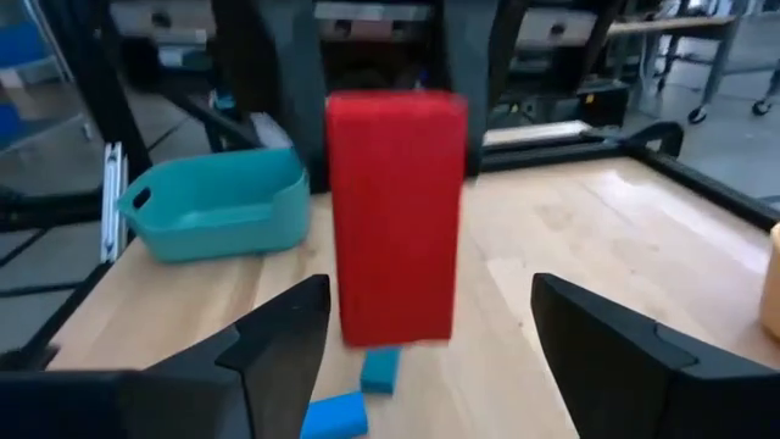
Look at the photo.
1. What is the forward (approach-axis) distance from the jaw tips to the blue block at pixel <380, 365>?
Approx. 0.143 m.
2. How far off is the red block at pixel <396, 132> from the hand's fingertips?
Approx. 0.046 m.
3. The gripper should point straight at the blue block at pixel <380, 365>. How far must it move in each in-plane direction?
Left: 0.019 m, down: 0.148 m.
